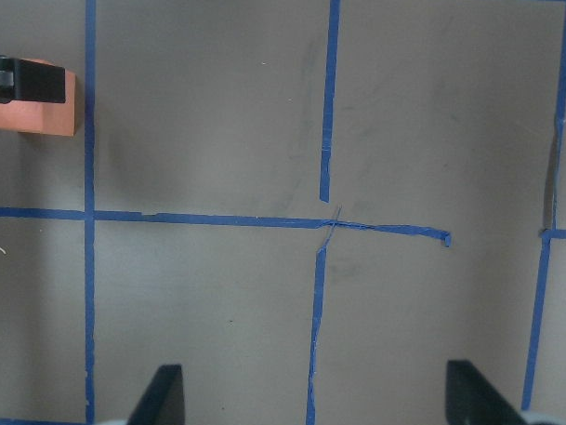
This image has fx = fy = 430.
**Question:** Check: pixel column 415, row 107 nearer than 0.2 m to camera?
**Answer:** No.

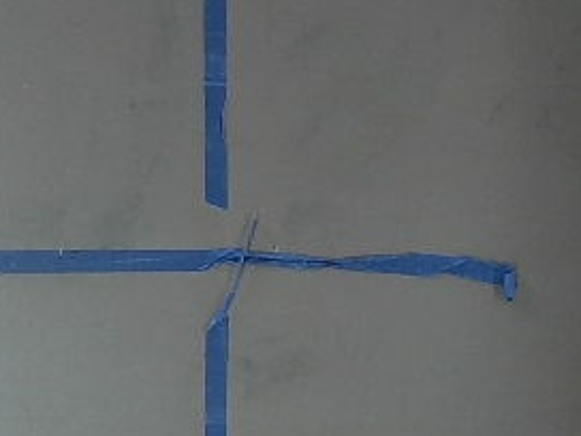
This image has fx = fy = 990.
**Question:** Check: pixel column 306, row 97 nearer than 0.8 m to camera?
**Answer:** Yes.

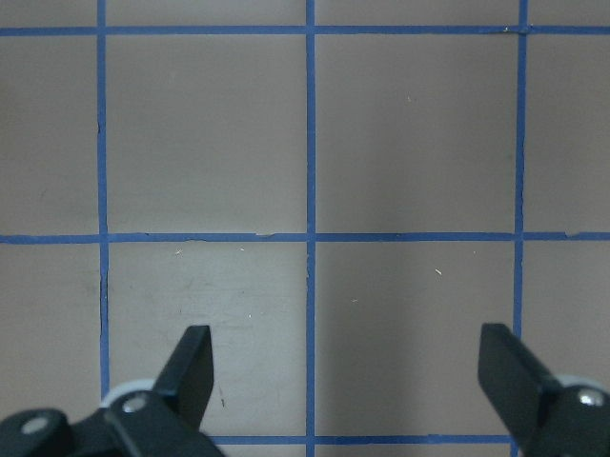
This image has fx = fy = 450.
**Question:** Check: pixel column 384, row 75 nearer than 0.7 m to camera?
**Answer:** Yes.

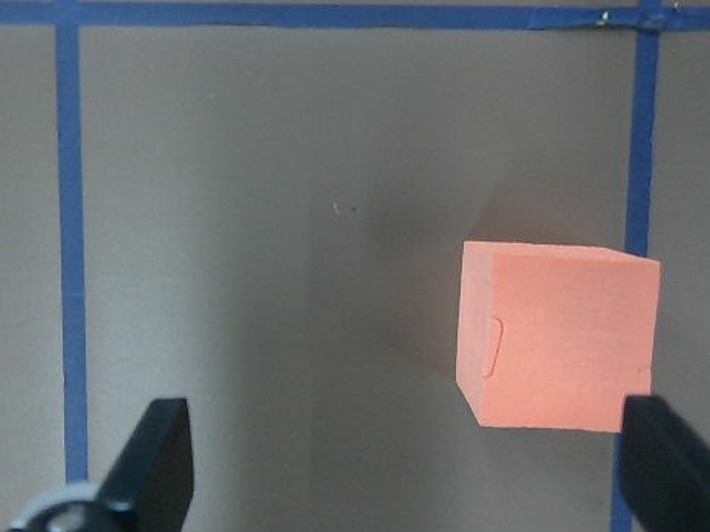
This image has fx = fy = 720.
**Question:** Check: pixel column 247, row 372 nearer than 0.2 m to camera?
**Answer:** No.

